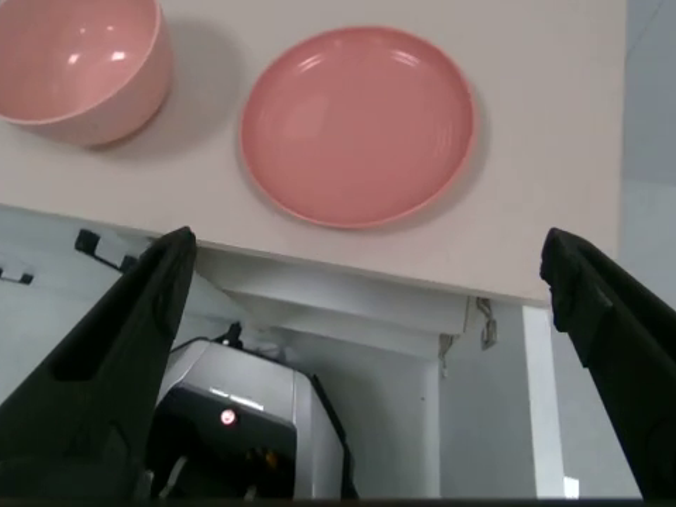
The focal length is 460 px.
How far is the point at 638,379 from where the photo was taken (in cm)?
8.5

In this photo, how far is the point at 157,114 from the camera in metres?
0.389

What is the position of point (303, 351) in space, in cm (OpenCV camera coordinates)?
(-8.3, 22.9, 107.6)

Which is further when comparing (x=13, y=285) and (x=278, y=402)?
(x=13, y=285)

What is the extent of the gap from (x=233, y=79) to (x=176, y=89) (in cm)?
5.1

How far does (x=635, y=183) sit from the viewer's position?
3.487 ft

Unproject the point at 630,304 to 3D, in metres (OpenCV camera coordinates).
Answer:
(0.060, 0.011, 0.095)

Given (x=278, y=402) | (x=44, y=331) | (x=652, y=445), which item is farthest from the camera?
(x=44, y=331)

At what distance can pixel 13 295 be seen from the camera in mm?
1228

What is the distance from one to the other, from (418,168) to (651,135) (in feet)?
2.853

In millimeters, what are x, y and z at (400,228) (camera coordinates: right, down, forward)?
(44, -17, 328)

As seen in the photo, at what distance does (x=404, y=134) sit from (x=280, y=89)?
0.350 ft

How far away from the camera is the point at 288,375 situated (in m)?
0.850

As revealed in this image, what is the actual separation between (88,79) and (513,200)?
0.371 m

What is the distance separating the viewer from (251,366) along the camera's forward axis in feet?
2.844

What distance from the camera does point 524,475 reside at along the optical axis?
30.9 cm

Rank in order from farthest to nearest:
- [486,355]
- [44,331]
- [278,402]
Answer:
1. [44,331]
2. [278,402]
3. [486,355]

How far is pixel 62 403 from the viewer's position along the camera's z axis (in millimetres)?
68

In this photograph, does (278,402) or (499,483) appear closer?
(499,483)

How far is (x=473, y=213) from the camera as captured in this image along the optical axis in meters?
0.323

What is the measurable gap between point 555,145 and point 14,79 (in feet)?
1.371

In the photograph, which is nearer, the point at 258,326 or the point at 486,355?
the point at 486,355

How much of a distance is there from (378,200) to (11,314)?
4.187ft
